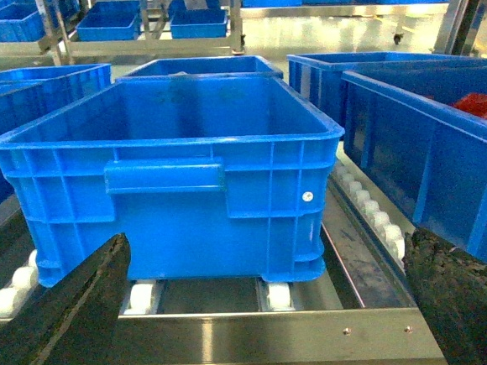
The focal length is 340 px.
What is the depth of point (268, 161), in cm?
29.5
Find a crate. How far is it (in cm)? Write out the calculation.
Pixel: (227, 152)
Edge pixels: (12, 182), (326, 176)
Size in pixels = sqrt((326 - 12)**2 + (182 - 176)**2) = 314 px
Physical size ~ 28.9 cm
Distance from the camera = focal length * physical size / size in pixels = 340 * 28.9 / 314 = 31.3 cm
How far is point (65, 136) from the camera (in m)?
0.422
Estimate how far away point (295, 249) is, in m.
0.341
